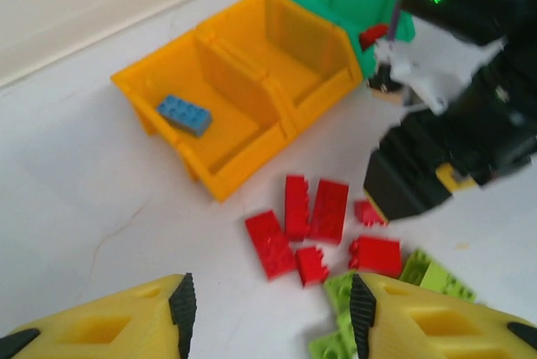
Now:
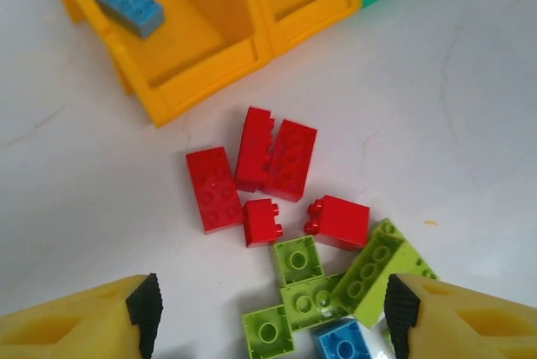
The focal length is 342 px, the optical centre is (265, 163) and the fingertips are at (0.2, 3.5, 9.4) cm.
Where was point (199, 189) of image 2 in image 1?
[259, 246]
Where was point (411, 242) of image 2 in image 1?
[444, 264]
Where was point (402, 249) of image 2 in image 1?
[430, 270]
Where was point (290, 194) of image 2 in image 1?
[331, 239]
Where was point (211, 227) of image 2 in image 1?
[272, 275]
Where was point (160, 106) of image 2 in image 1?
[219, 186]
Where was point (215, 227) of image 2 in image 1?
[275, 275]
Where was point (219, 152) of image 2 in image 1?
[270, 214]
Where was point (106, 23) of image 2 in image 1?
[173, 133]
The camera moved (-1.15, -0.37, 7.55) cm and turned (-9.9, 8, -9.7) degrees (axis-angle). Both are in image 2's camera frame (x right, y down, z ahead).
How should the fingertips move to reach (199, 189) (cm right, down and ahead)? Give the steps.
In image 1: (259, 246)
Lens distortion: small
Corrected for the turn = (259, 246) rotated by (9.9, -8, 9.7) degrees = (203, 180)
Parallax in y = 180 - 189 = -9 px, too small to triangulate
Depth by eye: about 26.2 cm
Right of the camera = (x - centre x) * depth / focal length = (199 - 265) * 26.2 / 342 = -5.1 cm
Down from the camera = (y - centre y) * depth / focal length = (189 - 163) * 26.2 / 342 = 2.0 cm
From the fingertips = (right, down, depth) - fingertips = (-5.1, 2.0, 26.2) - (0.2, 3.5, 9.4) = (-5.3, -1.5, 16.8) cm
Would the fingertips close on that exact spot? no
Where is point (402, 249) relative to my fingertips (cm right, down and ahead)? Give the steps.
In image 1: (430, 270)
Lens distortion: small
Corrected for the turn = (430, 270) rotated by (9.9, -8, 9.7) degrees = (356, 224)
Parallax in x = 356 - 402 = -46 px
Pixels from centre = 356 - 265 = 91 px
Depth = (focal length * move right - pixels from centre * move ahead) / parallax = (342 * (-1.15) - 91 * 7.55) / (-46) = (-393.3 - 687.05) / (-46) = -1080.35 / (-46) = 23.5 cm
Right of the camera = (x - centre x) * depth / focal length = (402 - 265) * 23.5 / 342 = 9.4 cm
Down from the camera = (y - centre y) * depth / focal length = (249 - 163) * 23.5 / 342 = 5.9 cm
From the fingertips = (right, down, depth) - fingertips = (9.4, 5.9, 23.5) - (0.2, 3.5, 9.4) = (9.2, 2.4, 14.1) cm
Would the fingertips close on that exact spot? no
